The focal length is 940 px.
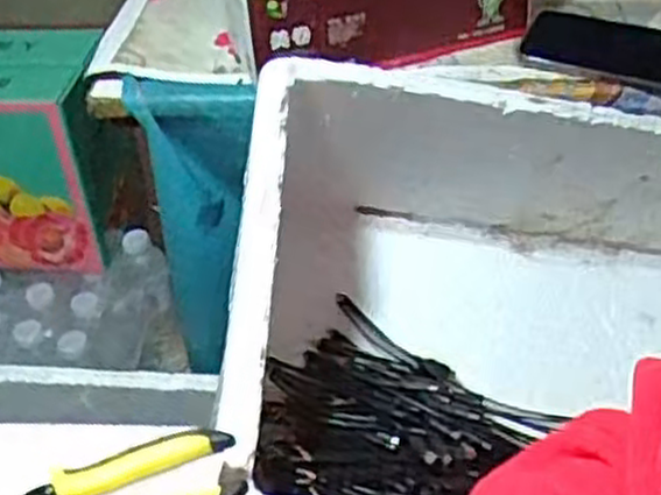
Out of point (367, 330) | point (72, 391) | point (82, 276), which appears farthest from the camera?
point (82, 276)

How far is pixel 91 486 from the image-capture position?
20.65 inches

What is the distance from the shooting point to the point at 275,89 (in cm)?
69.0

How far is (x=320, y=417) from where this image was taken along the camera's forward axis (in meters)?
0.716

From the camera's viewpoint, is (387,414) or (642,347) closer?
(387,414)

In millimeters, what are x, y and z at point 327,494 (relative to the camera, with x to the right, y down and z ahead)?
(-3, 165, 650)

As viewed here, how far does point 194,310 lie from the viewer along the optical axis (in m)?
0.936

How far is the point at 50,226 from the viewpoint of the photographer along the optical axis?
3.448ft

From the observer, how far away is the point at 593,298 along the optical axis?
890 millimetres

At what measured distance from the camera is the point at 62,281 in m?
1.076

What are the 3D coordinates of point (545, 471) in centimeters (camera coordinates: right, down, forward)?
(8.2, 8.5, 37.1)

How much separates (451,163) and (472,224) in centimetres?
10.0

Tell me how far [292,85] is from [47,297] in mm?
508

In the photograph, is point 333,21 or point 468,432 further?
point 333,21

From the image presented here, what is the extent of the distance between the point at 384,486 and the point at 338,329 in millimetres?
187

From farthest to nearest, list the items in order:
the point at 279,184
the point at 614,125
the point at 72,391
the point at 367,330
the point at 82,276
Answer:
the point at 82,276, the point at 72,391, the point at 367,330, the point at 614,125, the point at 279,184

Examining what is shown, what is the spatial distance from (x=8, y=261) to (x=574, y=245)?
2.098 feet

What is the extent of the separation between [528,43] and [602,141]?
0.391ft

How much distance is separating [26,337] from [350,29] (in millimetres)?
525

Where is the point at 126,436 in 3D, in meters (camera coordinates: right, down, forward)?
(-0.117, 0.108, 0.548)

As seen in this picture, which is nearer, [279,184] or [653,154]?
[279,184]

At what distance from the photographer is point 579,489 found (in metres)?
0.355

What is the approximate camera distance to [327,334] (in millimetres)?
809
